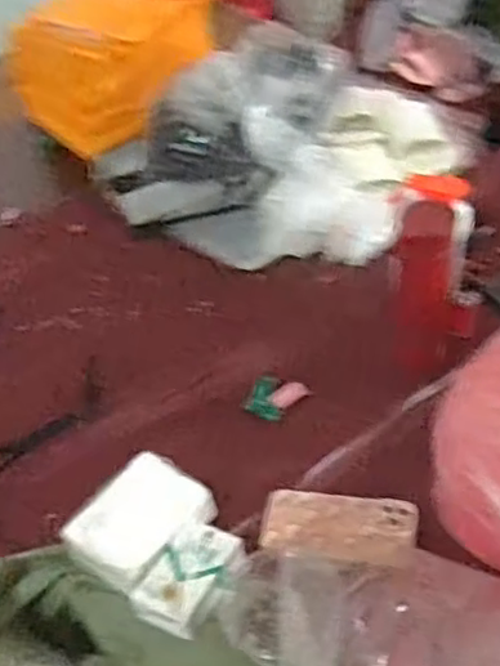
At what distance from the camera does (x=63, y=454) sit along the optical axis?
1.003 meters

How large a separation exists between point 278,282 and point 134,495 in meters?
0.428

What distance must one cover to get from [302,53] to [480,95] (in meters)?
0.674

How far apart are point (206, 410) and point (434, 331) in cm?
29.3

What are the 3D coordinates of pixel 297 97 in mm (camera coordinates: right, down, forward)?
(72, -328, 1230)

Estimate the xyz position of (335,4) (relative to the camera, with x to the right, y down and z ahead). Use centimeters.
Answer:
(20.7, -74.6, 201.9)

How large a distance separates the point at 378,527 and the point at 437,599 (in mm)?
134

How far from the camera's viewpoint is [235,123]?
1193mm

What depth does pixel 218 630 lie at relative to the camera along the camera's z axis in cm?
76.0

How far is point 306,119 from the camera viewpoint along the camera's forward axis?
4.023 ft

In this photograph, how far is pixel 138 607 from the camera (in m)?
0.787

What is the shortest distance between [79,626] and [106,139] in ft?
2.683

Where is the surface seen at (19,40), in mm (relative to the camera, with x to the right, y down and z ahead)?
(-337, -428, 1354)

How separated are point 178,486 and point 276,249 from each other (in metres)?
0.469

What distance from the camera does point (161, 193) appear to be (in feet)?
4.120

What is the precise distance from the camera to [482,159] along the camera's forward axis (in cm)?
130.2

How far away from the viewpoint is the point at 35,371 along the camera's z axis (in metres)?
1.074

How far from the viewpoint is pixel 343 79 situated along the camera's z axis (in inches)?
48.89
